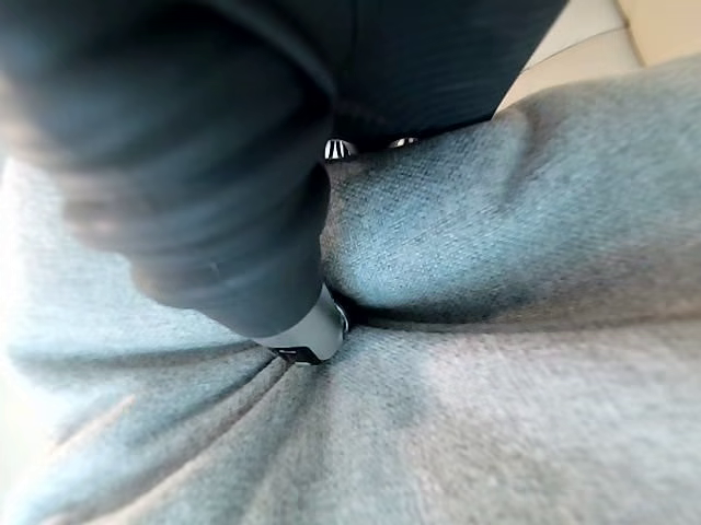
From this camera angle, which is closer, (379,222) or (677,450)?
(677,450)

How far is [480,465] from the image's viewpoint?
0.198ft

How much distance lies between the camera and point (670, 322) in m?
0.060

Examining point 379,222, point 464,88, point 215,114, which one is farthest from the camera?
point 379,222

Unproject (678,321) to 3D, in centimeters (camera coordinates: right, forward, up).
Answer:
(6.1, 5.9, -0.8)

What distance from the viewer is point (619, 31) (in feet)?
1.762

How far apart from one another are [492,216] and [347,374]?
0.053m

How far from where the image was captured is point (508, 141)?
0.229 feet

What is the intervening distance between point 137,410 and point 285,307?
0.180 feet

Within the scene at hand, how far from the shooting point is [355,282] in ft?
0.286

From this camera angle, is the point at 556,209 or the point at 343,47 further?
the point at 556,209

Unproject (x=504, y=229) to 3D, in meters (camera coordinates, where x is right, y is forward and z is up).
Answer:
(0.036, 0.073, 0.010)

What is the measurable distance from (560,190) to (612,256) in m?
0.019

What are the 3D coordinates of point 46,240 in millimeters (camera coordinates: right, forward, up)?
(-58, 64, 7)

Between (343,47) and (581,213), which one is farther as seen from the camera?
(581,213)

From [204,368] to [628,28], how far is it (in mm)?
791

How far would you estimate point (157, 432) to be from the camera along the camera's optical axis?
8.5 centimetres

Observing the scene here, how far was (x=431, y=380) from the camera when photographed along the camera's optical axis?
74 millimetres

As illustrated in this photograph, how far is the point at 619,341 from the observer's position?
0.199 ft

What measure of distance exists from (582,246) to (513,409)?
0.127 feet

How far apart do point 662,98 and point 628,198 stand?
2.3cm

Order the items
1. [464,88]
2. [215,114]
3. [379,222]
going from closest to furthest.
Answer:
[215,114] → [464,88] → [379,222]

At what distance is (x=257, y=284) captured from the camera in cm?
5.6
